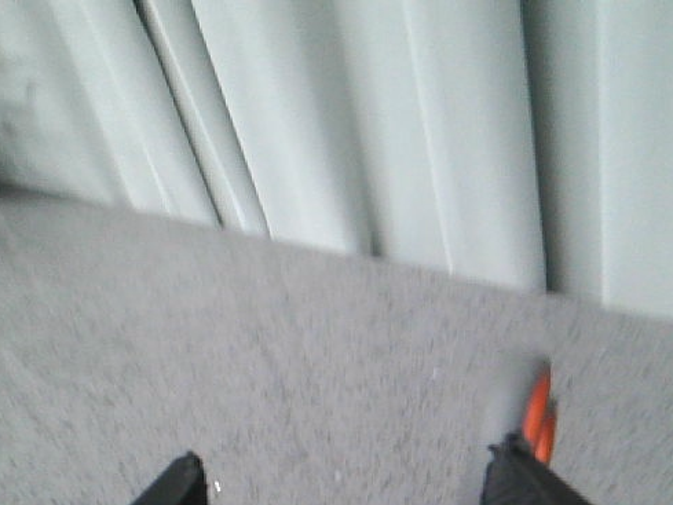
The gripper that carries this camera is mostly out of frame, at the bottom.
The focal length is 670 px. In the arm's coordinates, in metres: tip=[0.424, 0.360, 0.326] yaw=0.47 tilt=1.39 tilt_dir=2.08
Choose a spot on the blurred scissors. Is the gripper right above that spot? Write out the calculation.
Blurred scissors: at (538, 413)
Going straight down, the gripper lands: below the image
Error right in the image ≈ 0.040 m
Error up in the image ≈ 0.044 m
Image right, in the arm's axes = (cos(yaw), sin(yaw)) = (cos(0.47), sin(0.47)) = (0.892, 0.453)
Image up, in the arm's axes = (-sin(yaw), cos(yaw)) = (-0.453, 0.892)
Move = error right * image right + error up * image up = 0.040 * (0.892, 0.453) + 0.044 * (-0.453, 0.892) = (0.016, 0.057) m
Target = tip + move = (0.424, 0.360) + (0.016, 0.057) = (0.440, 0.417) m
Distance to move = sqrt(0.016^2 + 0.057^2) = 0.059 m
Lined up (within 0.02 m)? 0.059 >= 0.02, so no
